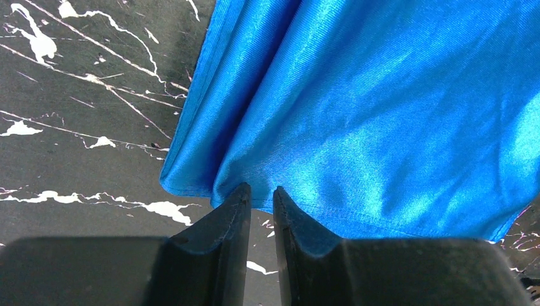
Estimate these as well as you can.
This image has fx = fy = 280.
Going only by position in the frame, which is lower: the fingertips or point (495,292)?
point (495,292)
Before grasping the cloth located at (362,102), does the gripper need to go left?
no
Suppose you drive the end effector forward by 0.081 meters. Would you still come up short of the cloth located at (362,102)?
no
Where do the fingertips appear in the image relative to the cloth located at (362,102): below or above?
below
